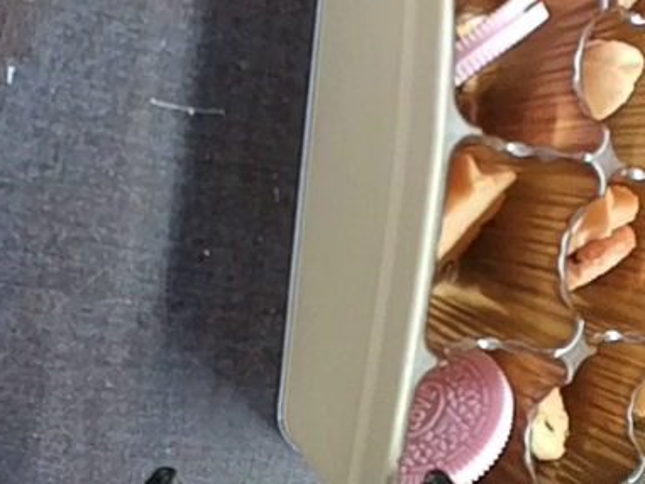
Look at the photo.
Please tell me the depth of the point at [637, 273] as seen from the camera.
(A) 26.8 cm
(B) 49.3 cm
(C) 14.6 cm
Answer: (C) 14.6 cm
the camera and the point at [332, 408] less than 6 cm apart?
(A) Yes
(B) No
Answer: (B) No
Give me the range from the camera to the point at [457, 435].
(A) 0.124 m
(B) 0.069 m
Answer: (A) 0.124 m
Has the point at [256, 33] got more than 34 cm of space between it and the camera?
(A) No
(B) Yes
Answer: (A) No
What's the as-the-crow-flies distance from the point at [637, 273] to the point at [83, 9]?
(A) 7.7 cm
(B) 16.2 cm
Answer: (B) 16.2 cm
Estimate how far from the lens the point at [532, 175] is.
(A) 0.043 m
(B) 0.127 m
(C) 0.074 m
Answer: (B) 0.127 m
